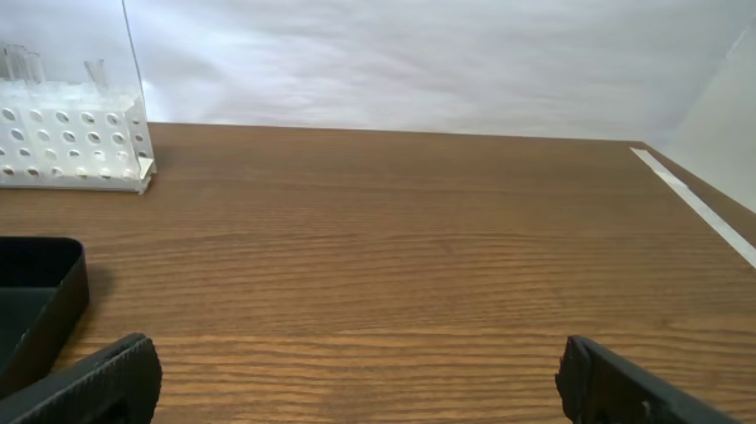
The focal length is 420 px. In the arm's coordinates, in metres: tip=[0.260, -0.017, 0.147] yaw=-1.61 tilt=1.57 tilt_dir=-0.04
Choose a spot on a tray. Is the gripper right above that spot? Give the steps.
Tray: pixel (6, 315)
Going straight down, the gripper lands: below the picture
Error right in the picture ≈ -0.242 m
Error up in the picture ≈ 0.123 m
Picture right, in the arm's axes = (cos(yaw), sin(yaw)) = (cos(-1.61), sin(-1.61)) = (-0.039, -0.999)
Picture up, in the arm's axes = (-sin(yaw), cos(yaw)) = (0.999, -0.039)
Move = error right × picture right + error up × picture up = -0.242 × (-0.039, -0.999) + 0.123 × (0.999, -0.039) = (0.132, 0.237) m
Goal = tip + move = (0.260, -0.017) + (0.132, 0.237) = (0.392, 0.220) m
Distance to move = √(0.132² + 0.237²) = 0.271 m
Lined up (within 0.02 m)? 0.271 ≥ 0.02, so no
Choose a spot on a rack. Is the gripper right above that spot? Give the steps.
Rack: pixel (50, 144)
Going straight down, the gripper lands: below the picture
Error right in the picture ≈ -0.310 m
Error up in the picture ≈ 0.289 m
Picture right, in the arm's axes = (cos(yaw), sin(yaw)) = (cos(-1.61), sin(-1.61)) = (-0.039, -0.999)
Picture up, in the arm's axes = (-sin(yaw), cos(yaw)) = (0.999, -0.039)
Move = error right × picture right + error up × picture up = -0.310 × (-0.039, -0.999) + 0.289 × (0.999, -0.039) = (0.301, 0.298) m
Goal = tip + move = (0.260, -0.017) + (0.301, 0.298) = (0.561, 0.281) m
Distance to move = √(0.301² + 0.298²) = 0.424 m
Lined up (within 0.02 m)? 0.424 ≥ 0.02, so no
